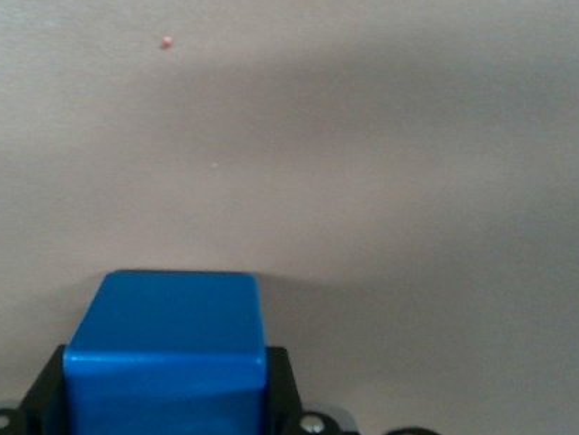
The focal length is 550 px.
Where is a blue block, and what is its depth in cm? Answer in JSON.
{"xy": [165, 360], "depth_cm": 13.3}
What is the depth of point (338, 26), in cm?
16.3
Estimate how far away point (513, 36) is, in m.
0.162
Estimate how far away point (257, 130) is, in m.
0.171
